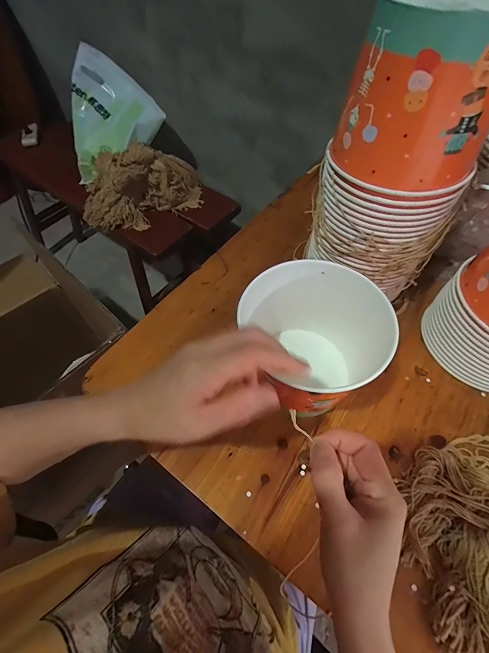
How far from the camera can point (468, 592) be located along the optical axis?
0.923 feet

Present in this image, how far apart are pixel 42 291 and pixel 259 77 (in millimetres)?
834

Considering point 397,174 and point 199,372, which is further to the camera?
point 397,174

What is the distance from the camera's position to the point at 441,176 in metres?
0.306

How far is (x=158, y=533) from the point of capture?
0.315m

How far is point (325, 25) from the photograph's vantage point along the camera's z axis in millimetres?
668

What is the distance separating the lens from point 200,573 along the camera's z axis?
0.305 meters

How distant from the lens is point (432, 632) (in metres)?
0.278

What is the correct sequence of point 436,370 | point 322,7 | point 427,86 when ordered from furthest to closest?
point 322,7, point 436,370, point 427,86

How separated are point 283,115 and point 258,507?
931 millimetres

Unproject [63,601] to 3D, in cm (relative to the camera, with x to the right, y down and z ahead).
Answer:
(-12.1, 18.4, 20.3)

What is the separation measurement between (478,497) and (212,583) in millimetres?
288

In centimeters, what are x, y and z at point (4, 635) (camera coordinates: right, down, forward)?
(-13.6, 17.6, 17.2)

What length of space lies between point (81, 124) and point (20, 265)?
0.471 m

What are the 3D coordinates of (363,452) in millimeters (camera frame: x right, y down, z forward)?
(89, 94, 226)

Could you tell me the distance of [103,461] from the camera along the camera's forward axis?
0.678 metres

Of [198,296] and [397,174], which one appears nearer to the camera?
[397,174]

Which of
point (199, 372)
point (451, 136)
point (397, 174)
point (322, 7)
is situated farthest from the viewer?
point (322, 7)

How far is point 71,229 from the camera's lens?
155.8 cm

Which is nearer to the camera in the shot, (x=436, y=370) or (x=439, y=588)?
(x=439, y=588)

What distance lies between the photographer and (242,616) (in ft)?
0.990

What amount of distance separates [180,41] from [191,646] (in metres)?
1.134

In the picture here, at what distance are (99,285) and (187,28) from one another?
0.984 m
